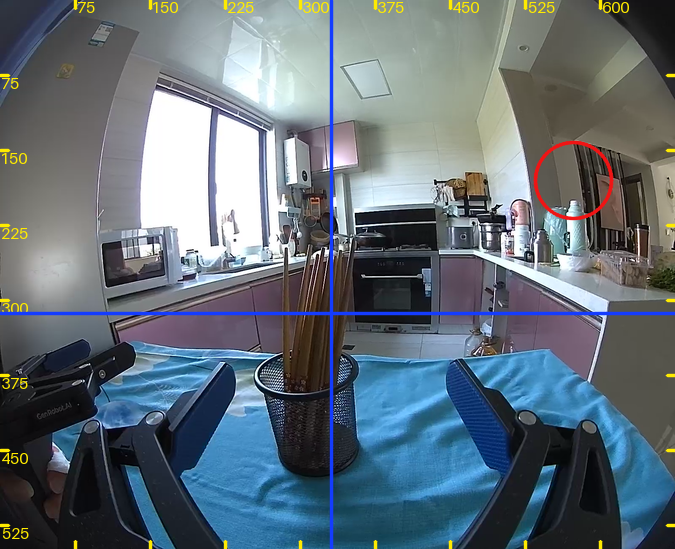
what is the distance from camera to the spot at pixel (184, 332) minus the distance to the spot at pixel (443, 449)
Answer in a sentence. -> The spot at pixel (184, 332) is 61.2 centimeters farther back.
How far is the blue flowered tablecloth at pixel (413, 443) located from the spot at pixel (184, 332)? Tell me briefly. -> Approximately 87.1 centimeters.
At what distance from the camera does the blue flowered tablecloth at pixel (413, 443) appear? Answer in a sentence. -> It's 21.8 centimeters away.
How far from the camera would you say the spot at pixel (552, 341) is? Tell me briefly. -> Roughly 57.9 centimeters.
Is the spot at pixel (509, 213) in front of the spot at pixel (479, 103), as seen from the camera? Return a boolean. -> True
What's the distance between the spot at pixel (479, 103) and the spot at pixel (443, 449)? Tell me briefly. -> Close to 280.4 centimeters.
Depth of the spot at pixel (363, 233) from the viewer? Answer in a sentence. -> It's about 255.9 centimeters away.
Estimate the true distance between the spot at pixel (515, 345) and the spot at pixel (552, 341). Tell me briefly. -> Around 41.8 centimeters, point to point.
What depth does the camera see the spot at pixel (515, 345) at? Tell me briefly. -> Close to 95.8 centimeters.
